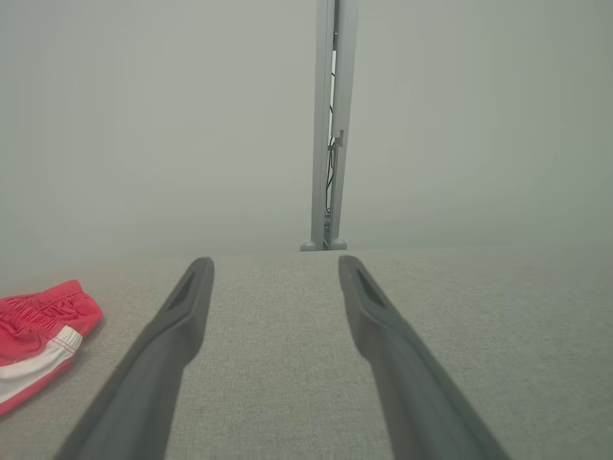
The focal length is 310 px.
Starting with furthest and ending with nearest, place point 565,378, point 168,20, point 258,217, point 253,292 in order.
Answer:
1. point 258,217
2. point 168,20
3. point 253,292
4. point 565,378

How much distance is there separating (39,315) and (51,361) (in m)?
0.043

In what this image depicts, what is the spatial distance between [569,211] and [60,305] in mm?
1022

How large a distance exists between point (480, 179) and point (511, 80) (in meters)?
0.203

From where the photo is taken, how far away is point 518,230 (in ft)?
2.641

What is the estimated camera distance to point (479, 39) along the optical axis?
0.625 m

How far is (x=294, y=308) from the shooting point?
34.1cm

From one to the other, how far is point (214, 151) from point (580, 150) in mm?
804

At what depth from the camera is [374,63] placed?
63.0 cm

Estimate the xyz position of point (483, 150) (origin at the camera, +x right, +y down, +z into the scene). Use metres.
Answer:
(0.383, -0.173, 0.715)

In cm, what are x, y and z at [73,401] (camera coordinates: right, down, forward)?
(-18.9, 14.0, 22.9)

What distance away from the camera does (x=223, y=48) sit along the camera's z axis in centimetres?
58.5

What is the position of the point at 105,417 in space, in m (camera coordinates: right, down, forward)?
(-0.036, 0.033, 0.051)

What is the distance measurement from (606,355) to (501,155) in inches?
21.19

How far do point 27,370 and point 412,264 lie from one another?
17.19 inches

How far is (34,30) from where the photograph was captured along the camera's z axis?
53.4 cm

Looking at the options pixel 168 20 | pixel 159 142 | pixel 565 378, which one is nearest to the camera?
pixel 565 378

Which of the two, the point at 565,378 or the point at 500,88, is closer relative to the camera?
the point at 565,378

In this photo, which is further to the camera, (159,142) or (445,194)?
(445,194)

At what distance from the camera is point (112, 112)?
60.6 cm

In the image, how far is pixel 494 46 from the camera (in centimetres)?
63.1

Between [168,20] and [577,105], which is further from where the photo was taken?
[577,105]

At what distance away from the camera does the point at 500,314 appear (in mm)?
339
